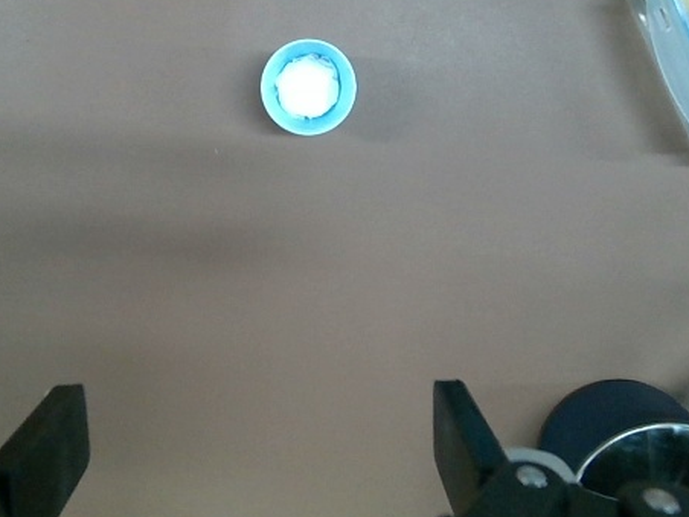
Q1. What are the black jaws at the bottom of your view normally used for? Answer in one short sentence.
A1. They are used for gripping and holding objects.

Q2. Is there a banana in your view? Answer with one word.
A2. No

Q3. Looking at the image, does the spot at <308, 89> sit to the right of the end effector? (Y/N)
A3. Y

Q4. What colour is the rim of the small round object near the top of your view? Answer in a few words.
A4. Light blue

